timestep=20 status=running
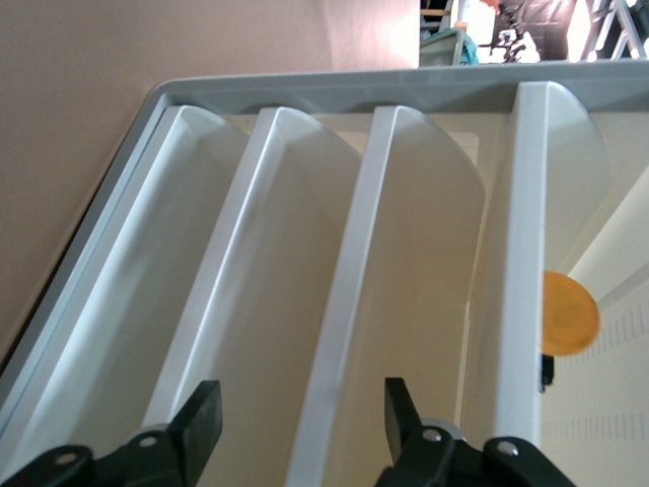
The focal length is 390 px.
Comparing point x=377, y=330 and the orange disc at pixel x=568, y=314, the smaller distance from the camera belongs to the orange disc at pixel x=568, y=314.
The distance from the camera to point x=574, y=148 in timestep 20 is 19.6 cm.
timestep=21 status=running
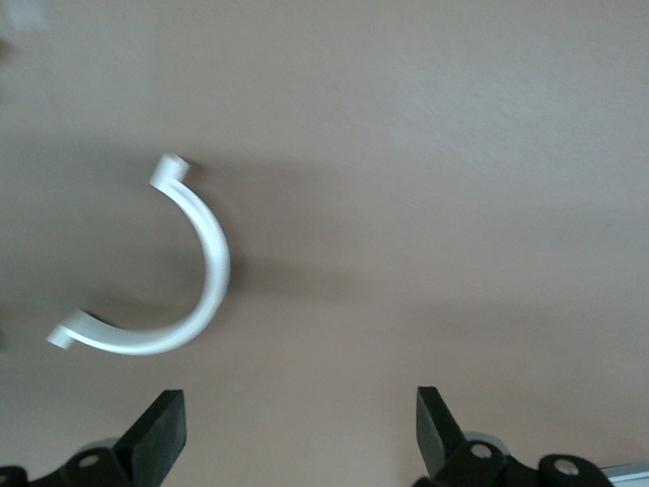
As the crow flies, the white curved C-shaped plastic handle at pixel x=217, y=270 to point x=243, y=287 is 3.3 cm.
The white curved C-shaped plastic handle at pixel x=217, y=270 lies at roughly 32.6 cm from the camera.
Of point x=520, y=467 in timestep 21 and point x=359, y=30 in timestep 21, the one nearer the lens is point x=520, y=467 in timestep 21.
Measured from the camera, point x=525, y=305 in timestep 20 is 13.1 cm away.
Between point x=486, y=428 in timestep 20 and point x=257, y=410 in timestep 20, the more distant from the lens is point x=257, y=410 in timestep 20.
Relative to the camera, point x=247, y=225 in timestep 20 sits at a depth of 20.2 cm.
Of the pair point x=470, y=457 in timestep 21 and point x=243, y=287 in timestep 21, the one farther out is point x=243, y=287 in timestep 21.
